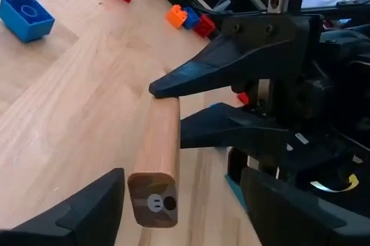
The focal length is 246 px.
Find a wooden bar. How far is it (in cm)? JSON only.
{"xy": [158, 160], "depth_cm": 8.8}
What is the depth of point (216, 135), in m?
0.148
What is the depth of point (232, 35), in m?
0.152
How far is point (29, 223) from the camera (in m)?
0.061
